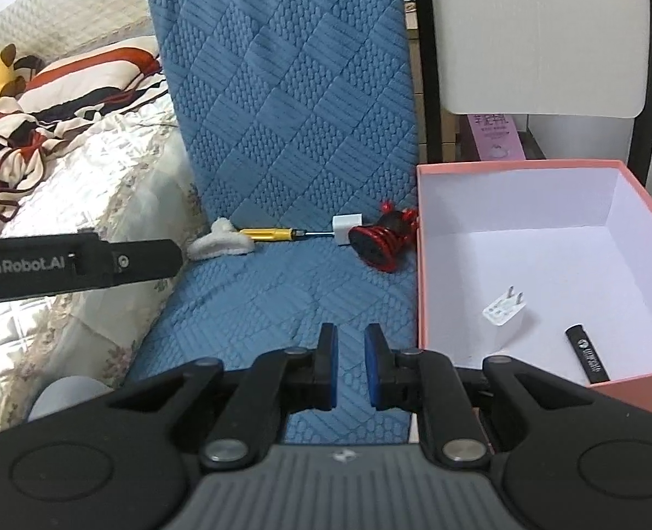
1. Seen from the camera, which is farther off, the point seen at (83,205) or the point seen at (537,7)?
That's the point seen at (83,205).
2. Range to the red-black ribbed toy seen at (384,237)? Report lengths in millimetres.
The camera is 527 mm from the red-black ribbed toy seen at (384,237).
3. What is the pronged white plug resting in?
A pink-rimmed white box
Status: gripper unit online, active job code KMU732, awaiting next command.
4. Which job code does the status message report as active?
The active job code is KMU732.
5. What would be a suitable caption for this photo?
A black robotic gripper faces small objects on a blue quilted surface beside an open box.
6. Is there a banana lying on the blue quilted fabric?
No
